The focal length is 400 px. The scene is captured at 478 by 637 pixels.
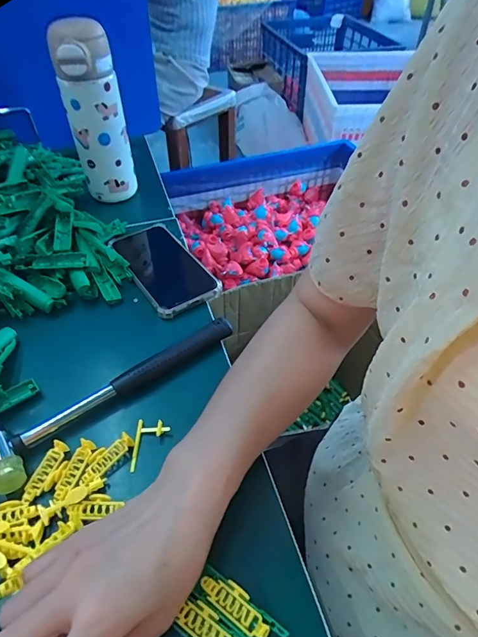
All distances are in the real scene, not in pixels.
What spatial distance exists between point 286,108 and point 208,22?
53.67 inches

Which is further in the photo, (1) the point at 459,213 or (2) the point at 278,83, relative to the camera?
(2) the point at 278,83

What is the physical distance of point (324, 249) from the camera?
0.291m

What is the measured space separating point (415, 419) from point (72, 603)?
20.3 centimetres

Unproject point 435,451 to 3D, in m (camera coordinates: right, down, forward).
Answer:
(0.109, 0.074, 0.224)

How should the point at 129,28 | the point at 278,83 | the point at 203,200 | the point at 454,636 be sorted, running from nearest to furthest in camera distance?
the point at 454,636 < the point at 129,28 < the point at 203,200 < the point at 278,83

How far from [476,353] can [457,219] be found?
64mm

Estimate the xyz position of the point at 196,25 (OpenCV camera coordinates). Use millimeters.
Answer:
(-116, -794, 1118)

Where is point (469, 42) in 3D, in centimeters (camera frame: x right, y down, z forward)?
(10.8, -12.9, 19.6)

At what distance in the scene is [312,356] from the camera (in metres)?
0.315

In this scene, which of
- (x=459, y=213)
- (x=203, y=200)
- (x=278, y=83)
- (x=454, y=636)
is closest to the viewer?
(x=459, y=213)

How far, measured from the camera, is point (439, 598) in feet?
0.830

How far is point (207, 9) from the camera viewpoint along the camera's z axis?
1109mm

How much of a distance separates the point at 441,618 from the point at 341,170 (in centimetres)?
142.3

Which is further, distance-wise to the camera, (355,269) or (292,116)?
(292,116)

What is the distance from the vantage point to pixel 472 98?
0.629ft

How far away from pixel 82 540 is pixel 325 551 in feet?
0.689

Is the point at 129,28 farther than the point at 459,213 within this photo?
Yes

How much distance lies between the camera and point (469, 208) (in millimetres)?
187

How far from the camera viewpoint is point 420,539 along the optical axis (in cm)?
24.4

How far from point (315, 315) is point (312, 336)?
2.0cm

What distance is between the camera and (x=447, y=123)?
20.4cm

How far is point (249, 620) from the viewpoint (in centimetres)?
24.2
